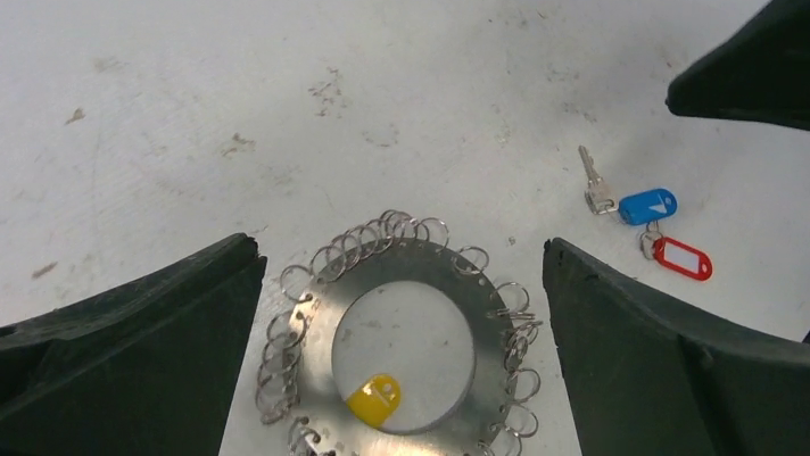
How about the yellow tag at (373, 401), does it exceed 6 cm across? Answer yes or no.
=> no
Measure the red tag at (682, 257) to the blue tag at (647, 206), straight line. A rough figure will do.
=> about 4 cm
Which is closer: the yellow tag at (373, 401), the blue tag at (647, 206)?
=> the yellow tag
